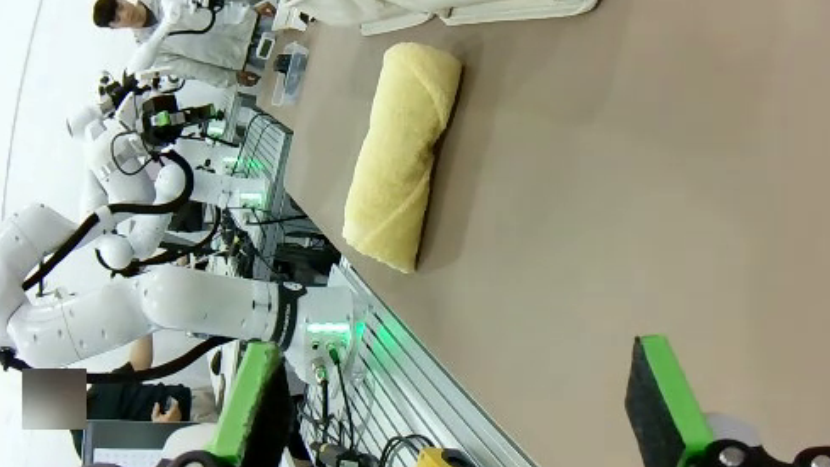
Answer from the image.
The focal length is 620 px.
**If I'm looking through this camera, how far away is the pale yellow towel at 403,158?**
0.585 m.

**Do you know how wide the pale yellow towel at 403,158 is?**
0.072 m.

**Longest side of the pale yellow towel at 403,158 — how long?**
0.212 m.

